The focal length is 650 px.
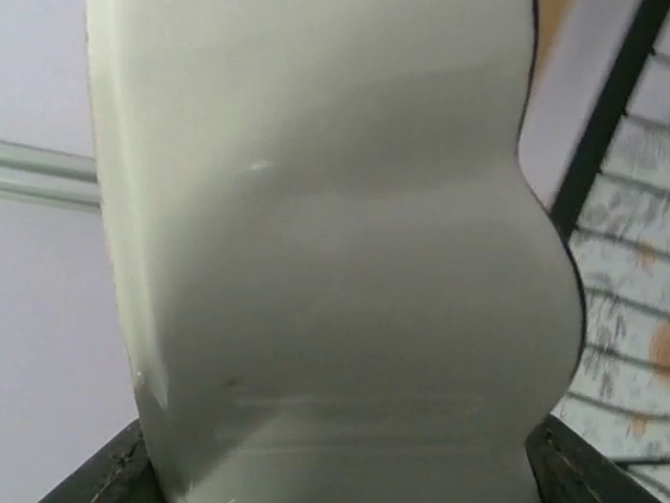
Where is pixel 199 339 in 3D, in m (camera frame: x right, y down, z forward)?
(-0.015, 0.010, 0.074)

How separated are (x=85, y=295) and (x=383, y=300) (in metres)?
0.42

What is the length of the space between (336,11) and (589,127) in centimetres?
22.9

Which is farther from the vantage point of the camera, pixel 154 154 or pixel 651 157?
pixel 651 157

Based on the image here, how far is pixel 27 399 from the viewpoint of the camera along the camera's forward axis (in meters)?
0.41

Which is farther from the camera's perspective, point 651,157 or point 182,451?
point 651,157

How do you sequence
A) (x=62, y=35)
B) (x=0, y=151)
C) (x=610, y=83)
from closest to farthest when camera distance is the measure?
(x=610, y=83) < (x=62, y=35) < (x=0, y=151)

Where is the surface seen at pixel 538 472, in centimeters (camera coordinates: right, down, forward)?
(2.5, 2.7, 8.3)

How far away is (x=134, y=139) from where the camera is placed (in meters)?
0.07

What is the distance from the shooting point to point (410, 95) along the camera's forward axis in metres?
0.07

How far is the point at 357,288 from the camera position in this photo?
0.07 m

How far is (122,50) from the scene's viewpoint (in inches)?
2.92

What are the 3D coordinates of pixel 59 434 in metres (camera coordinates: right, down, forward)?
(-0.172, 0.114, 0.411)

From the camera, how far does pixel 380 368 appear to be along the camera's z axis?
0.244 ft

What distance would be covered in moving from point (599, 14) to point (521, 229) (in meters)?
0.31

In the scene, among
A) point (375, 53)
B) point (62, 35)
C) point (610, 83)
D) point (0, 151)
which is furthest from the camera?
point (0, 151)

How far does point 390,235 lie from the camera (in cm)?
7.3

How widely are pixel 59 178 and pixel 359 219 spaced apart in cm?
44.3

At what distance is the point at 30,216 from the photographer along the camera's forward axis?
458 millimetres

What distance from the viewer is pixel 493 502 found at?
81mm

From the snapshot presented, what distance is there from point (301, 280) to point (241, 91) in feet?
0.07

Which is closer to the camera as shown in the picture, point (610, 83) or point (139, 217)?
point (139, 217)
